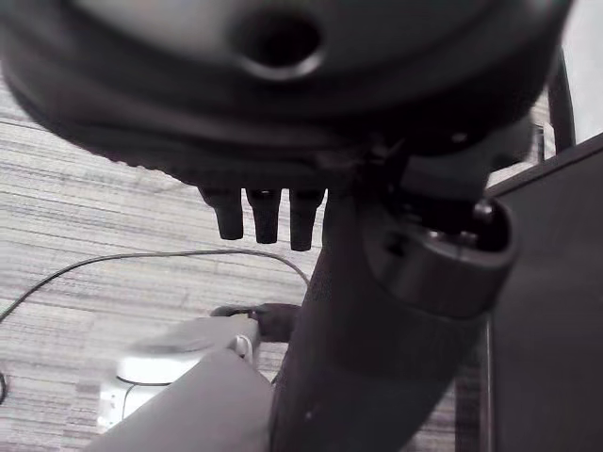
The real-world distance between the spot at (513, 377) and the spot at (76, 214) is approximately 76 cm.
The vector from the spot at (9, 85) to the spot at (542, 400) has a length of 47 cm.
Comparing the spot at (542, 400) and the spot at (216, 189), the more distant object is the spot at (542, 400).
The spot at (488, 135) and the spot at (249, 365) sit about 22 cm from each other.
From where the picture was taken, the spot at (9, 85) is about 5 cm away.
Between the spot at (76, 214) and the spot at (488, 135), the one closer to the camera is the spot at (488, 135).
